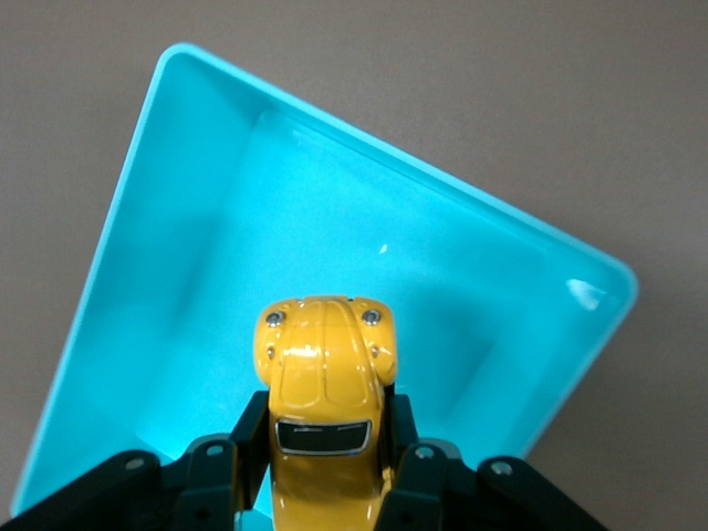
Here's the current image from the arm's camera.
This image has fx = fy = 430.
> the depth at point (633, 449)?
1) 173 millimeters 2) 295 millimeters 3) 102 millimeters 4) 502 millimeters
2)
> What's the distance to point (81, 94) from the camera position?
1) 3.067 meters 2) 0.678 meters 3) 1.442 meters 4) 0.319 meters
4)
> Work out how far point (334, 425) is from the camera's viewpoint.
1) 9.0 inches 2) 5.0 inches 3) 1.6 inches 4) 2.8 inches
2)
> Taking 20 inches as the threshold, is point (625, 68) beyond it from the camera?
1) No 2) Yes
1)
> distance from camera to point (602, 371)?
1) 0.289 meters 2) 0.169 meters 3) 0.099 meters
1)
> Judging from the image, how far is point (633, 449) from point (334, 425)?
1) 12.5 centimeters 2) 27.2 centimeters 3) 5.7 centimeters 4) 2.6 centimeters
2)
